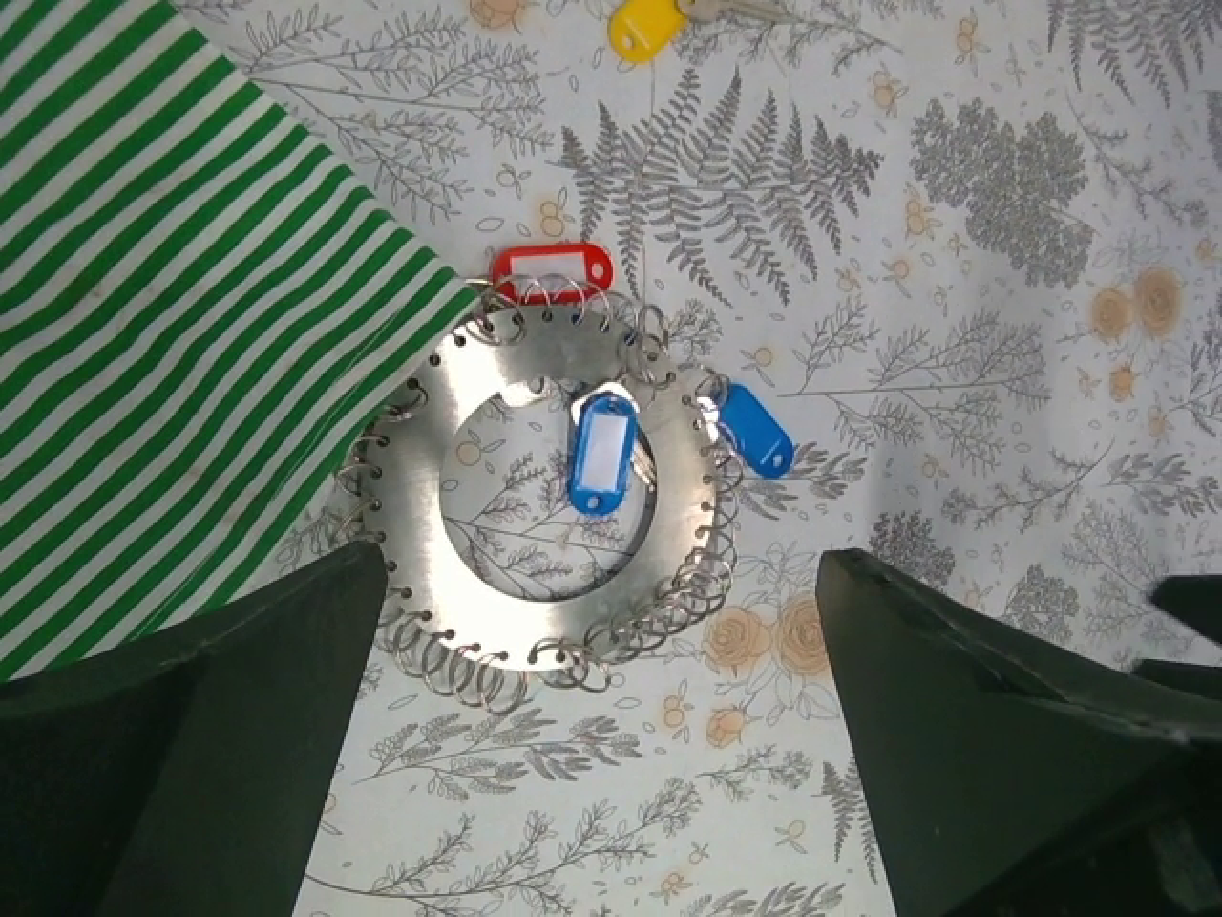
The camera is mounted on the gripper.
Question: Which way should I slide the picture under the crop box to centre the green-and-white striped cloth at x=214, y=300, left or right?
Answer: Right

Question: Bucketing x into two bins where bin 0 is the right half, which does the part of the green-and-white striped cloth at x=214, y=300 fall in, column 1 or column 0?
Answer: Column 1

